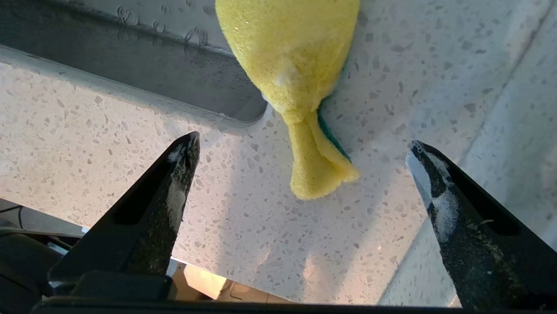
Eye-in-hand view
Which is more close to camera, the surface at 536,202 or the surface at 348,93?
the surface at 536,202

Which is the more distant of the surface at 471,68 and the surface at 30,278?
the surface at 30,278

Where along the depth axis is the surface at 305,21, counting from the camera?
4.3 inches

Give me the range from the camera to the surface at 282,146.
5.9 inches

